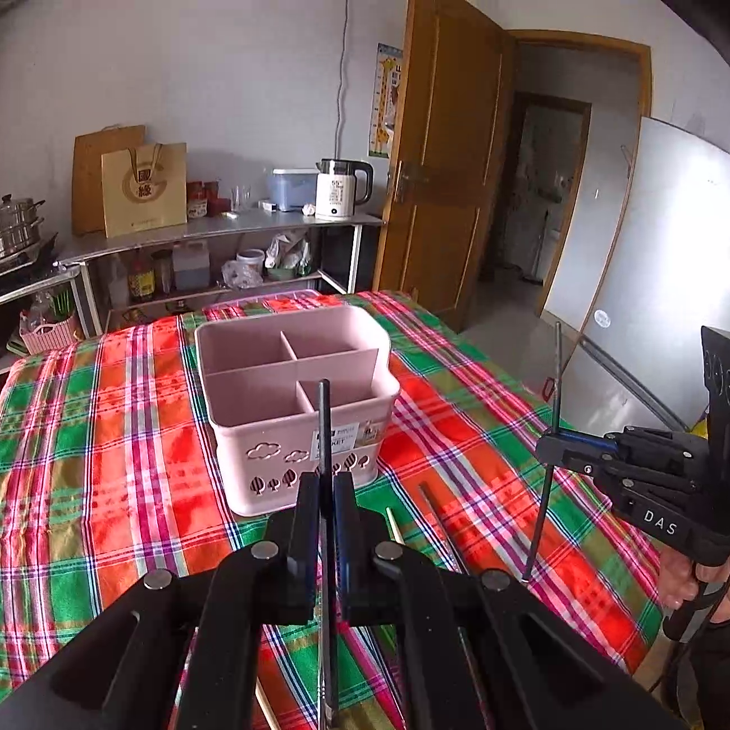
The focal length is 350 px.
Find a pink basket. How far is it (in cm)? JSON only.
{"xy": [262, 368], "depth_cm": 25.7}
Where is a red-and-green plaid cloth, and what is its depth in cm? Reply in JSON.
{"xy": [96, 485], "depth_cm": 28.4}
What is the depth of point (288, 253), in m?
1.47
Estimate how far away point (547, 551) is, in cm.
26.6
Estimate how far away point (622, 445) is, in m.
0.16
